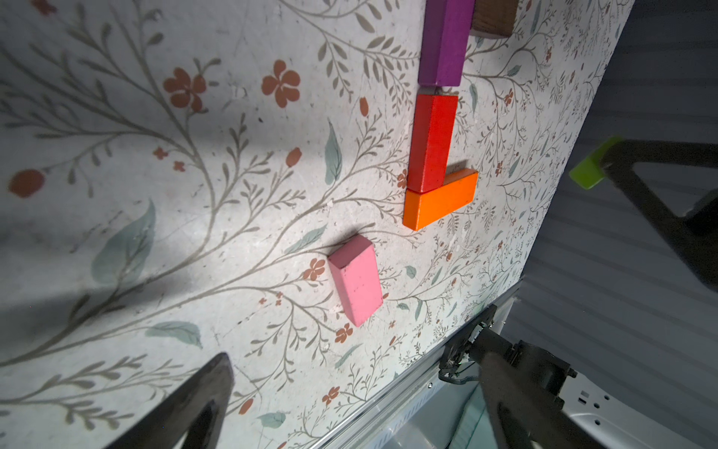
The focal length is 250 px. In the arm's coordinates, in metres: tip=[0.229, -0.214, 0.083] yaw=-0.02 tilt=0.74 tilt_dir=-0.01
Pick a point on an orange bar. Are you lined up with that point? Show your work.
Orange bar: pixel (427, 206)
Going straight down, the gripper lands at: (277, 280)
Error right in the image ≈ 0.115 m
Error up in the image ≈ 0.013 m
Image right, in the arm's axes = (cos(yaw), sin(yaw)) = (cos(-0.02), sin(-0.02)) = (1.000, -0.020)
Image up, in the arm's axes = (-sin(yaw), cos(yaw)) = (0.020, 1.000)
Move = error right * image right + error up * image up = 0.115 * (1.000, -0.020) + 0.013 * (0.020, 1.000) = (0.115, 0.011) m
New position = tip + move = (0.229, -0.214) + (0.115, 0.011) = (0.344, -0.203) m
Distance to move = sqrt(0.115^2 + 0.011^2) = 0.116 m
Lined up (within 0.02 m)? 0.116 >= 0.02, so no
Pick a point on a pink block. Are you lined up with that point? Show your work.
Pink block: pixel (352, 260)
Going straight down, the gripper lands at: (277, 280)
Error right in the image ≈ 0.041 m
Error up in the image ≈ 0.001 m
Image right, in the arm's axes = (cos(yaw), sin(yaw)) = (cos(-0.02), sin(-0.02)) = (1.000, -0.020)
Image up, in the arm's axes = (-sin(yaw), cos(yaw)) = (0.020, 1.000)
Move = error right * image right + error up * image up = 0.041 * (1.000, -0.020) + 0.001 * (0.020, 1.000) = (0.041, 0.000) m
New position = tip + move = (0.229, -0.214) + (0.041, 0.000) = (0.270, -0.214) m
Distance to move = sqrt(0.041^2 + 0.000^2) = 0.041 m
Lined up (within 0.02 m)? 0.041 >= 0.02, so no
